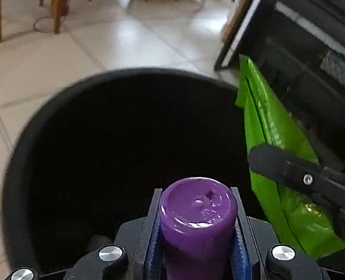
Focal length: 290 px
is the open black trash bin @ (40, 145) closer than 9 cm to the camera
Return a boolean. false
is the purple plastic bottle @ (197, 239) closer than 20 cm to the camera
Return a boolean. true
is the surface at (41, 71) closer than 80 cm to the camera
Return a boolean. false
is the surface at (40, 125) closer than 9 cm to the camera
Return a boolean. false
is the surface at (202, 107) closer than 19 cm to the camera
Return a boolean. false
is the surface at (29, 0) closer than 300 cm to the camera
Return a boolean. true
